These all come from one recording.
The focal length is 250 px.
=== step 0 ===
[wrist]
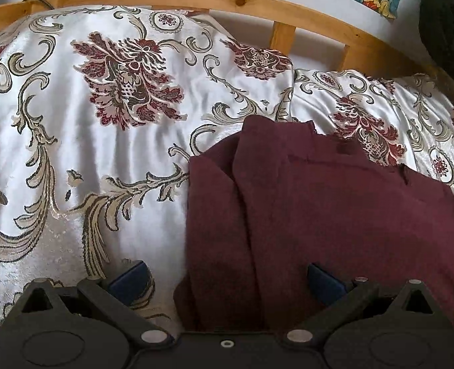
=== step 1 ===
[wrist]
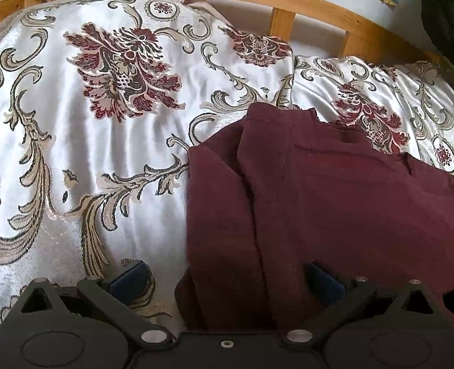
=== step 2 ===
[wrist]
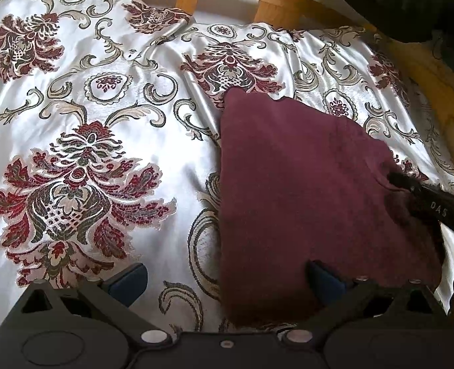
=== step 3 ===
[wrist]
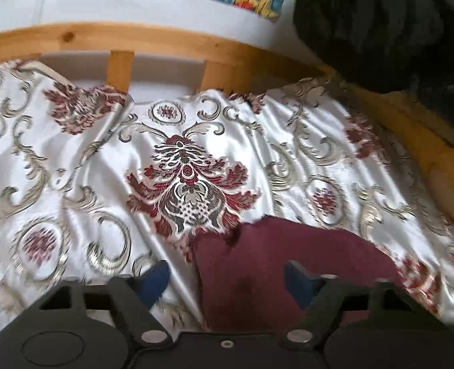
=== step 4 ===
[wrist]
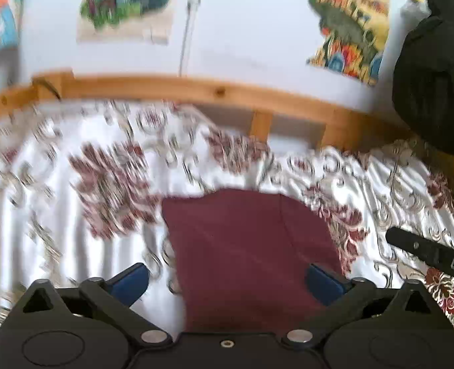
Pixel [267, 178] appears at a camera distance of 19.1 inches.
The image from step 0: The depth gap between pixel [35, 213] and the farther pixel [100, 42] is 4.7 inches.
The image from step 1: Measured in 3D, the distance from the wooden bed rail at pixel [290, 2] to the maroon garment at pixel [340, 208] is 18.0 inches.
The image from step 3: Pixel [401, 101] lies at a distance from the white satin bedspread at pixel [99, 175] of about 23.2 inches.
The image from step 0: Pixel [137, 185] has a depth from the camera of 7.5 inches.
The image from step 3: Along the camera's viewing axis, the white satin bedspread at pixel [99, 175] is 10.3 inches out.
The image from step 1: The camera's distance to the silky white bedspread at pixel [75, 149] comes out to 6.1 inches.
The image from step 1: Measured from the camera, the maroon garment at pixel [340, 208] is 7.8 inches away.
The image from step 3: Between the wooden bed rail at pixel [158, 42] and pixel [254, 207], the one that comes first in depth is pixel [254, 207].
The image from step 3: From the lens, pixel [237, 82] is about 19.7 inches away.
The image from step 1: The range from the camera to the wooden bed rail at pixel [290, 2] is 16.0 inches.
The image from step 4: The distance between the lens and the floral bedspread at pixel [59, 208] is 10.2 inches.
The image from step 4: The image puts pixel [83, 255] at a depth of 9.6 inches.
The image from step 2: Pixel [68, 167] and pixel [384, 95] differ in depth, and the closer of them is pixel [68, 167].
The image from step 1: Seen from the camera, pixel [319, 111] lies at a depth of 12.4 inches.
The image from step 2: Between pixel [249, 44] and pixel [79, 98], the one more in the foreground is pixel [79, 98].
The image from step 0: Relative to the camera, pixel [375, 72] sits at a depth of 20.3 inches.
